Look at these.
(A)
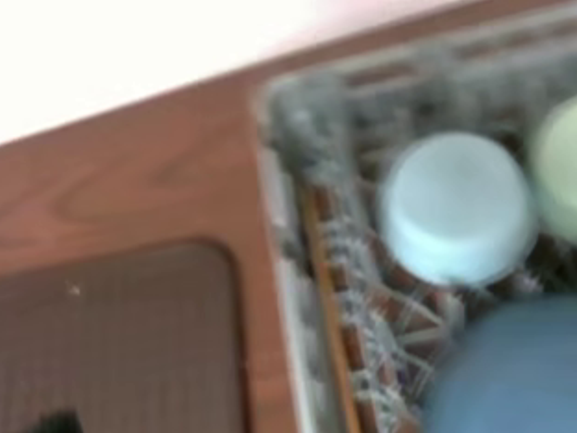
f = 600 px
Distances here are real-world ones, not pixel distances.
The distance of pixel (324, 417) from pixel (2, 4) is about 43.6 centimeters.
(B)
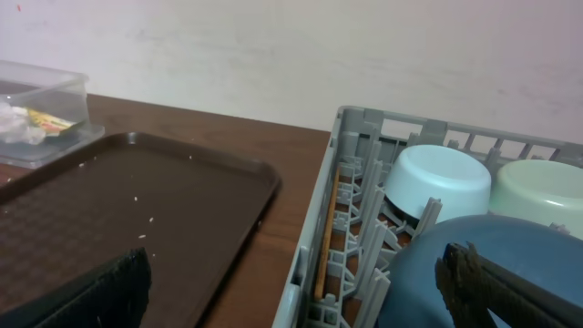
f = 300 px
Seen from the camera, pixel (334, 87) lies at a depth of 57.7 centimeters.
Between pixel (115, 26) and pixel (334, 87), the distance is 46.4 centimeters.
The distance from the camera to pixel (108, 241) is 30.5 centimeters.
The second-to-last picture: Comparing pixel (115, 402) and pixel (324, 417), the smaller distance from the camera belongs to pixel (324, 417).
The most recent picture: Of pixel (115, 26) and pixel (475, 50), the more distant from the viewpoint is pixel (115, 26).
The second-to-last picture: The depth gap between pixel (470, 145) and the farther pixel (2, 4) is 12.0 centimeters.
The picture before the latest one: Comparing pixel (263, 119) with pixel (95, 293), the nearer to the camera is pixel (263, 119).
